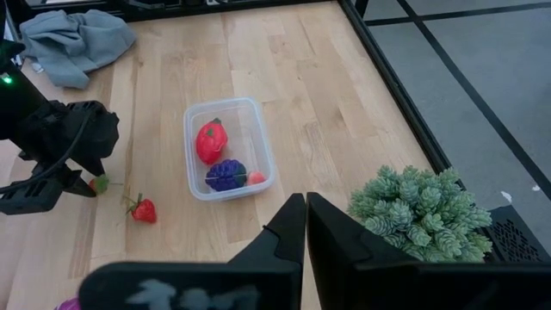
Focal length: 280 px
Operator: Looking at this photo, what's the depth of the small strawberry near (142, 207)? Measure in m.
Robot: The depth is 0.390 metres.
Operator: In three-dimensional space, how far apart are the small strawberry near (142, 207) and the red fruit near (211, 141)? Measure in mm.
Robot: About 135 millimetres.
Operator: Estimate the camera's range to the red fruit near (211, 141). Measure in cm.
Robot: About 42.7 centimetres from the camera.
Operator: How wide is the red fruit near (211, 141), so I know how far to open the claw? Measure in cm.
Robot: Best guess: 4.3 centimetres.
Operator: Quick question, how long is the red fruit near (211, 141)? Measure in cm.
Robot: 6.8 centimetres or so.
